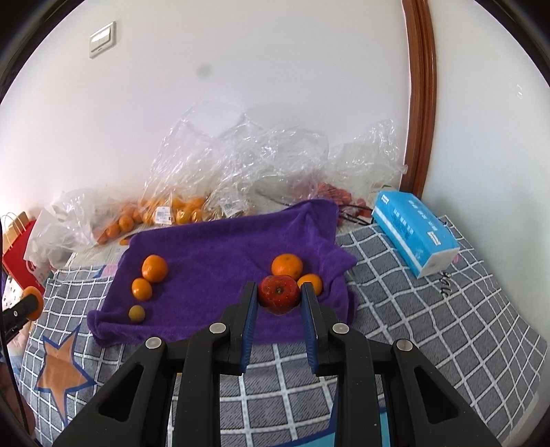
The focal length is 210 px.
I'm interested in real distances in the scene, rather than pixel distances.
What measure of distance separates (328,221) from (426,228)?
16.9 cm

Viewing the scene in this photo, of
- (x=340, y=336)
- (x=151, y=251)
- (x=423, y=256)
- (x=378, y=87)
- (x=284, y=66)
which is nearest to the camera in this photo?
(x=340, y=336)

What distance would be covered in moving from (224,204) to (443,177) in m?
0.53

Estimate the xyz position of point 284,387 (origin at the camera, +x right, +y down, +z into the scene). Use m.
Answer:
(0.009, 0.164, 0.166)

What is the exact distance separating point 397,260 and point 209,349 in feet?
0.97

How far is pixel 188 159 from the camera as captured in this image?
1.310ft

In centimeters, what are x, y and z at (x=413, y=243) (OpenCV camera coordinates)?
(19.9, 2.6, 25.9)

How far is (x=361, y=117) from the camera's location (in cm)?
44.1

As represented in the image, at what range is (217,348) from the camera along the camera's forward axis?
68 millimetres

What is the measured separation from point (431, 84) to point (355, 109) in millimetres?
235

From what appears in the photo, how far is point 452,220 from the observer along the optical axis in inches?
15.47

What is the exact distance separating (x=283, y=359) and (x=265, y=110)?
455 mm

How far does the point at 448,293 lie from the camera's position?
8.56 inches

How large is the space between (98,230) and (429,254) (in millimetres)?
592

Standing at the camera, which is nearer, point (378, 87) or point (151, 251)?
point (151, 251)

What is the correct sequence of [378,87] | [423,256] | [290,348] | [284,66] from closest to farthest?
[290,348] < [423,256] < [284,66] < [378,87]

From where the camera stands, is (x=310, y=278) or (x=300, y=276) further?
(x=300, y=276)

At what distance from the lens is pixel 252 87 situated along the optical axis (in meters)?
0.39

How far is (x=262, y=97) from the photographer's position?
403 mm

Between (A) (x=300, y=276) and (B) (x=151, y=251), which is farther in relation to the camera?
(B) (x=151, y=251)

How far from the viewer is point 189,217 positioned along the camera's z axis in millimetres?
404

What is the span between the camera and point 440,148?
396 mm

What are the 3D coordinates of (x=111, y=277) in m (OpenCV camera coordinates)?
(-0.305, 0.095, 0.297)
